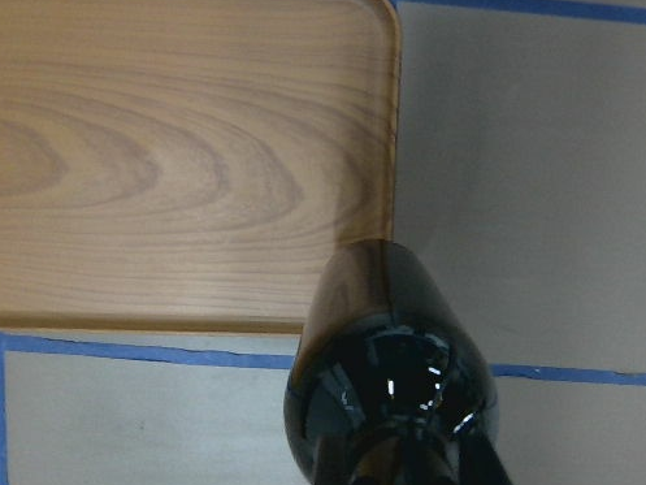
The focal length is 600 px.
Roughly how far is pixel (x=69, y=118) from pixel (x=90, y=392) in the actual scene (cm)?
about 18.2 centimetres
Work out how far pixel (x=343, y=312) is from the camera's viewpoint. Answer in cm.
about 22.0 centimetres
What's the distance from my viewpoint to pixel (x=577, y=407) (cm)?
about 41.8 centimetres
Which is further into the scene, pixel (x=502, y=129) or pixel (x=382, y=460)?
pixel (x=502, y=129)
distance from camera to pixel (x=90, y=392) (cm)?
about 41.8 centimetres
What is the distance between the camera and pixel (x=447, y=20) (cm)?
about 37.3 centimetres
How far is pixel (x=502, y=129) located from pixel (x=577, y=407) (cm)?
about 20.5 centimetres
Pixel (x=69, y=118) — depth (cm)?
about 38.4 centimetres
